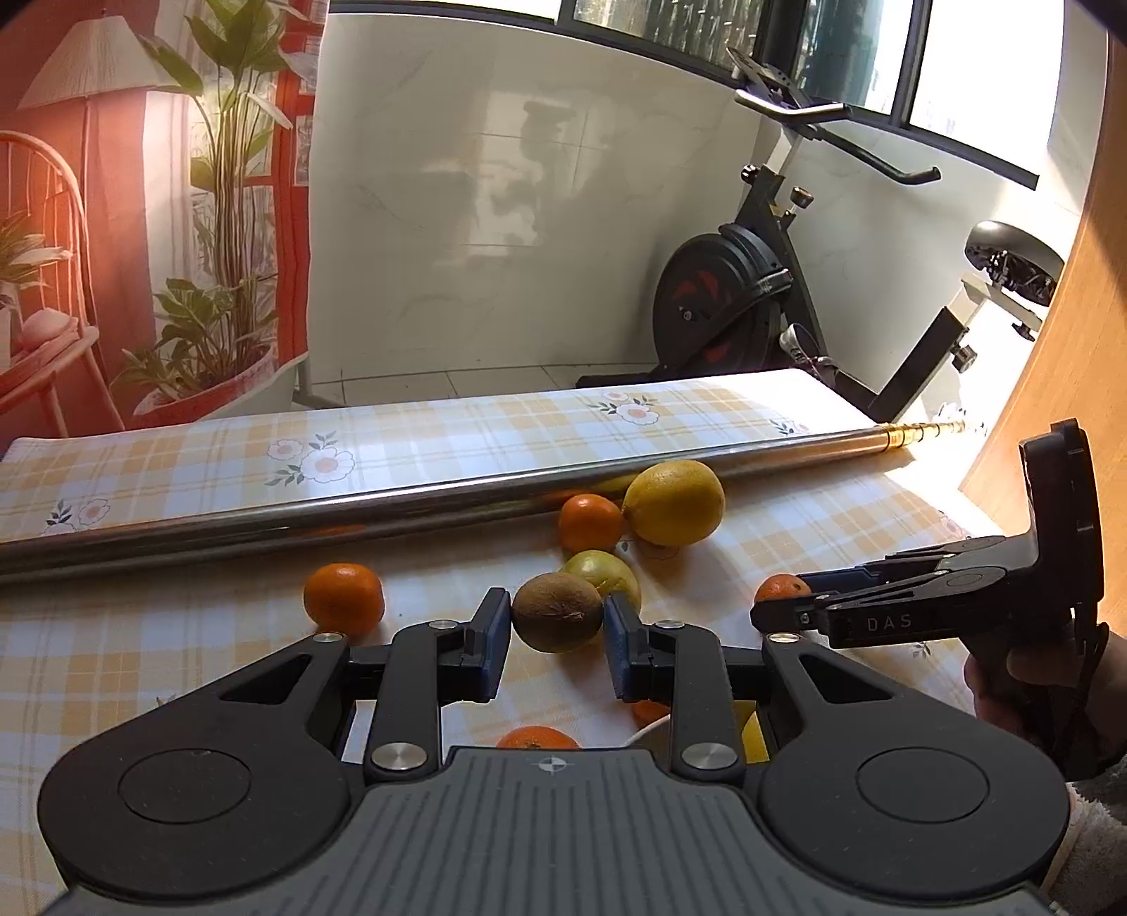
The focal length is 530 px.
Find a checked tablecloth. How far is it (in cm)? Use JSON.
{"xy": [176, 634], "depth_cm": 21.2}
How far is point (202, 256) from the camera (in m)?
0.690
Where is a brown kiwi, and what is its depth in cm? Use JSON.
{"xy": [557, 611], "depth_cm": 14.0}
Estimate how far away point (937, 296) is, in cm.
93.8
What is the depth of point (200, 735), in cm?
5.5
